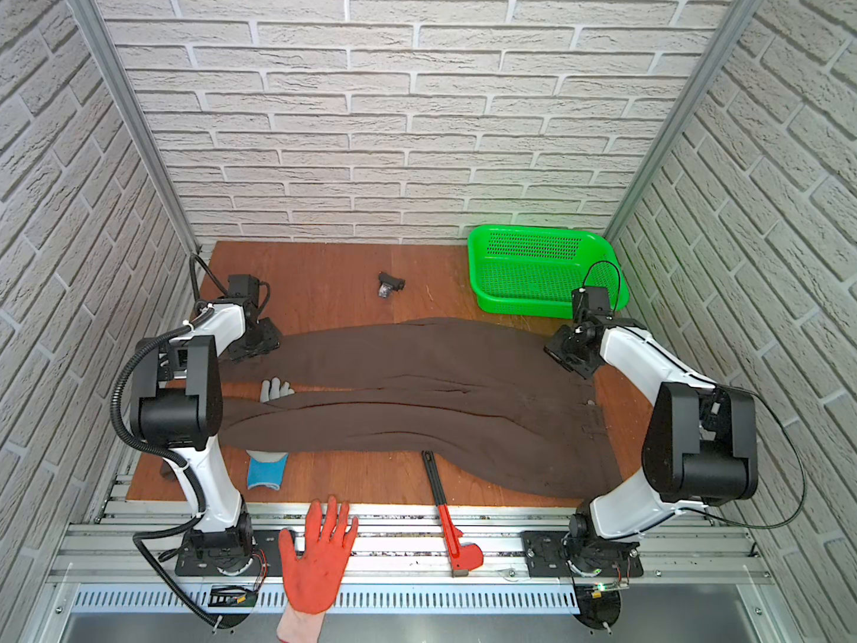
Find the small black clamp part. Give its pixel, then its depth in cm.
(387, 284), 114.1 cm
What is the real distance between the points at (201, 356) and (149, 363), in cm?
6.3
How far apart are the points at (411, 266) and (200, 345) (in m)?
0.773
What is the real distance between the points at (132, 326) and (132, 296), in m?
0.070
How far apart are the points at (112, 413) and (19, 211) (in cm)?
40.8
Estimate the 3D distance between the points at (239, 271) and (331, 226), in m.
0.284
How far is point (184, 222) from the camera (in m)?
1.183
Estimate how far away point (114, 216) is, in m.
0.902
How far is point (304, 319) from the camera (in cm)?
108.0
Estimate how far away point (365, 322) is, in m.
1.086
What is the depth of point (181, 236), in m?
1.201
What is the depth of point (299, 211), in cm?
118.4
